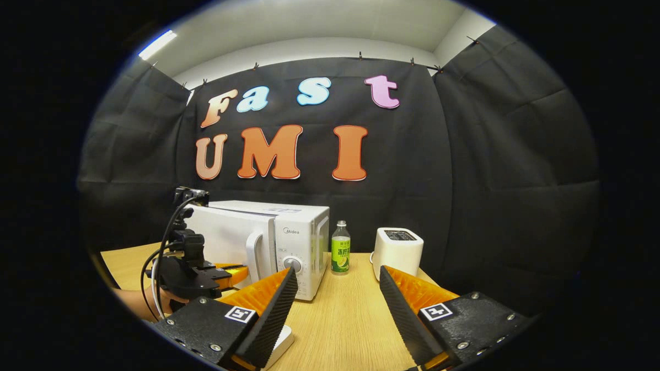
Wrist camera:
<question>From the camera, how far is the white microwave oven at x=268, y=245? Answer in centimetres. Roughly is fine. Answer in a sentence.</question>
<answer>From where the picture was taken, the white microwave oven at x=268, y=245 is about 32 centimetres away.</answer>
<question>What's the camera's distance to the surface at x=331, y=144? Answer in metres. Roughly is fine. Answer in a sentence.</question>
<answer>The surface at x=331, y=144 appears at a camera distance of 0.77 metres.</answer>
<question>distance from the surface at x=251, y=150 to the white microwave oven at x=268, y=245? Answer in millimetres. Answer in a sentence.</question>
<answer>The actual distance between the surface at x=251, y=150 and the white microwave oven at x=268, y=245 is close to 646 millimetres.</answer>
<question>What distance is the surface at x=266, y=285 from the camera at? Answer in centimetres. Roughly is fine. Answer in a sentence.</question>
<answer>Looking through the camera, the surface at x=266, y=285 is about 11 centimetres away.</answer>
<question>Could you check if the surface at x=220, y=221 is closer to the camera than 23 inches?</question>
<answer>Yes</answer>
